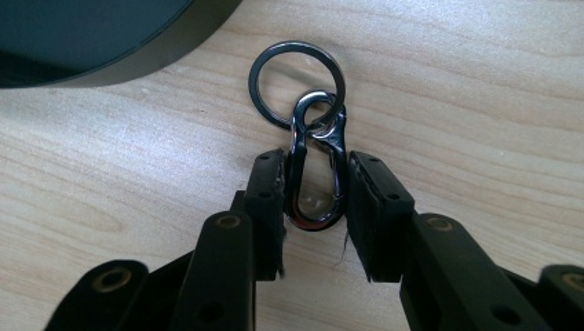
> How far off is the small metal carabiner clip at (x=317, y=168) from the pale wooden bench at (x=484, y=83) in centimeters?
6.4 centimeters
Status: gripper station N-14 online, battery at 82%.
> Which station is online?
Gripper station N-14
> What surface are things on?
A pale wood-grain surface
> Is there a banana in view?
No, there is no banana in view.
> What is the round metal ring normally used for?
It is normally used for holding keys together.
